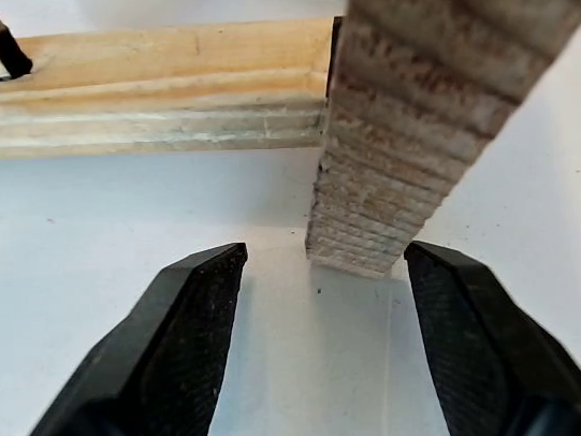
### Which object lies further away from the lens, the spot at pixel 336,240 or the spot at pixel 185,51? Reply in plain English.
The farther one is the spot at pixel 185,51.

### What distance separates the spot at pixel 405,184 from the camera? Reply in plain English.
6.6 cm from the camera.

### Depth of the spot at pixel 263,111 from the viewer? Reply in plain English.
Maybe 10.2 cm.

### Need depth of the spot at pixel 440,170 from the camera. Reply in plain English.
6.2 cm from the camera.

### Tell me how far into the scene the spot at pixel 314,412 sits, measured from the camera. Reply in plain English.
8.9 cm or so.

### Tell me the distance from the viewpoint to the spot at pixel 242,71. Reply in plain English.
Close to 10.5 cm.

